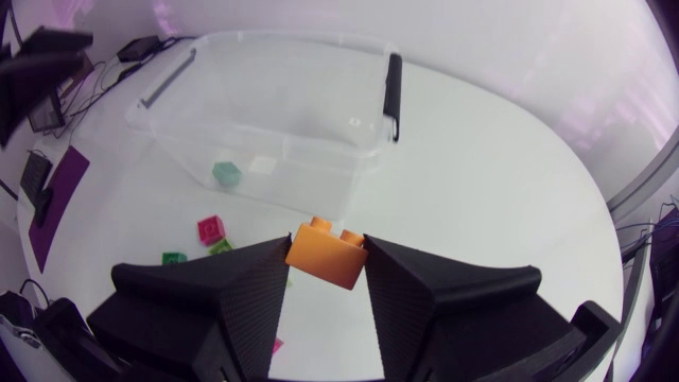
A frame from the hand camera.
Out of the surface at [511, 245] and the orange brick located at [324, 258], the one further from the camera is the surface at [511, 245].
Of the surface at [261, 122] and the surface at [311, 67], the shallower in depth is the surface at [311, 67].
The straight-line distance between the surface at [511, 245] and the orange brick located at [324, 258] is 13.9 in.
From the viewpoint of this photo, the surface at [500, 70] is 17.5 in away.
The distance from the camera to the surface at [408, 113] is 17.0 in.
The surface at [316, 115] has a depth from the camera of 14.0 in.
The surface at [187, 66] lies at roughly 10.5 in from the camera.
The surface at [316, 115] lies at a distance from the surface at [187, 66] of about 8.2 in.
